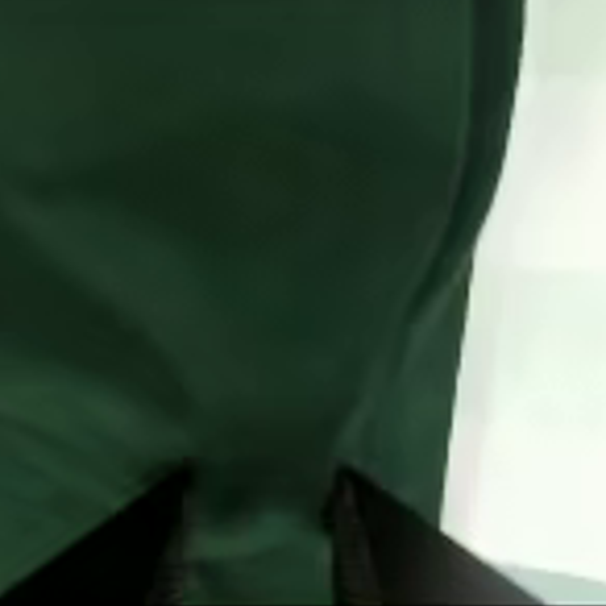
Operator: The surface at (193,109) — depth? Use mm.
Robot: 193 mm
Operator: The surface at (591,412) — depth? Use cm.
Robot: 22.0 cm
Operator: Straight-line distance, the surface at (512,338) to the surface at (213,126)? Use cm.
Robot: 8.2 cm
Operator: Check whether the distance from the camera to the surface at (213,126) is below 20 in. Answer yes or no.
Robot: yes
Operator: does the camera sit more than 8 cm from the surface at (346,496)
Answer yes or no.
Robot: yes
